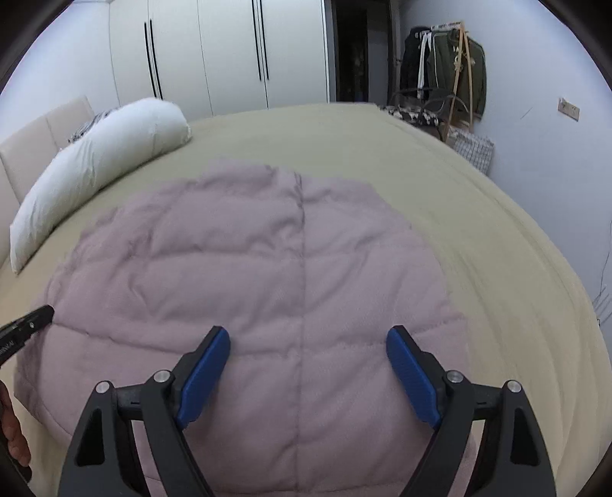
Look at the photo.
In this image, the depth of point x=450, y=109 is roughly 51.0 inches.
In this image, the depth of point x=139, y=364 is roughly 3.9 inches.
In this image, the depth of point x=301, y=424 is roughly 3.5 inches.
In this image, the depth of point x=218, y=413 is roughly 3.5 inches.
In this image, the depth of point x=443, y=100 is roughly 49.5 inches.
